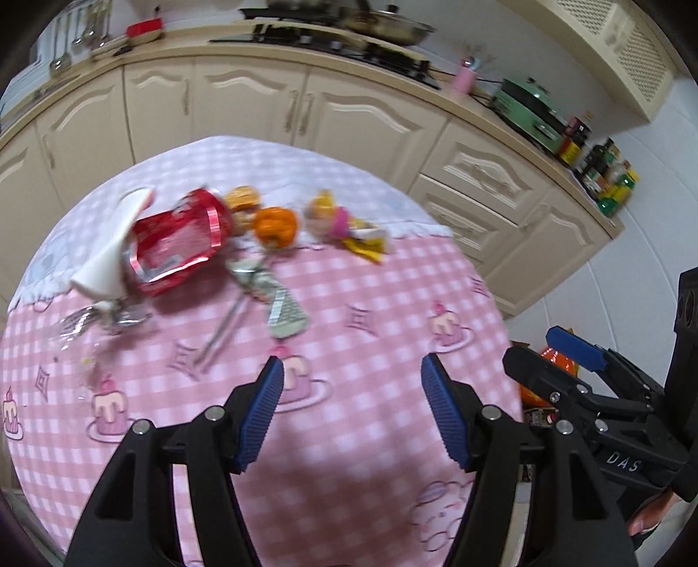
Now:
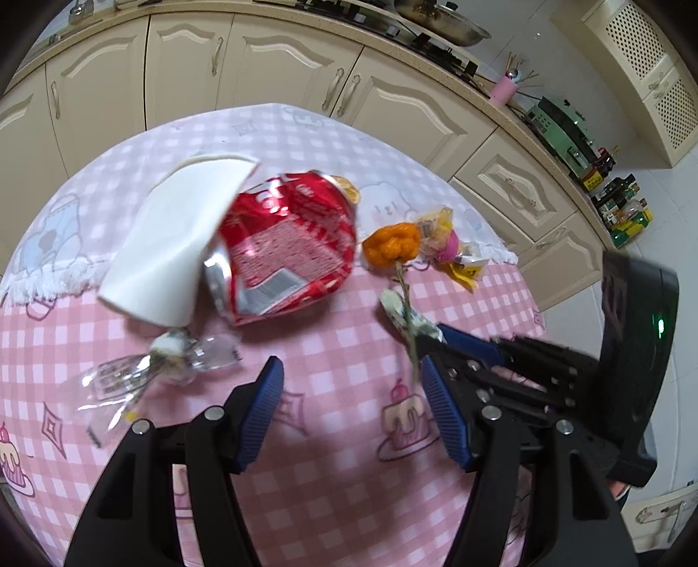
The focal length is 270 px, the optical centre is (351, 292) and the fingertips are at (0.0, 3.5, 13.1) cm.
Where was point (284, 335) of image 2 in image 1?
[189, 306]
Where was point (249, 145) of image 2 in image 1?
[185, 175]
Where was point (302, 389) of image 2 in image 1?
[197, 345]
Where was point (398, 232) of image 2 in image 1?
[267, 215]
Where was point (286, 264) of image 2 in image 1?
[177, 251]
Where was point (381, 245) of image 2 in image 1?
[257, 228]
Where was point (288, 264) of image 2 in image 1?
[178, 251]
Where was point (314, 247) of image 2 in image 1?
[198, 239]
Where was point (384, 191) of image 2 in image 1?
[289, 190]
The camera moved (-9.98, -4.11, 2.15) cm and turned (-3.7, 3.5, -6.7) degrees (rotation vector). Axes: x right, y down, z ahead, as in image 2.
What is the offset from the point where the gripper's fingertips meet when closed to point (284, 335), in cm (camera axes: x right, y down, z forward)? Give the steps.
Match in image 1: (189, 306)
Lens distortion: too large to triangulate
Depth ≈ 15.4 cm
Right of the camera = (x - centre x) · depth / focal length = (284 - 351) · 15.4 / 270 = -3.8 cm
Down from the camera = (y - centre y) · depth / focal length = (335 - 292) · 15.4 / 270 = 2.5 cm
From the fingertips = (right, down, depth) - fingertips = (-3.8, 2.5, 15.4) - (0.0, 3.5, 13.1) = (-3.8, -1.0, 2.3) cm
Between the fingers? no
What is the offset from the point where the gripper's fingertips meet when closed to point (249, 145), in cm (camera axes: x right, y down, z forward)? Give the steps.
Match in image 1: (185, 175)
Lens distortion: too large to triangulate
Depth ≈ 20.7 cm
Right of the camera ≈ -9.3 cm
Down from the camera ≈ -13.4 cm
From the fingertips = (right, down, depth) - fingertips = (-9.3, -13.4, 20.7) - (0.0, 3.5, 13.1) = (-9.3, -16.9, 7.6) cm
Between the fingers? no
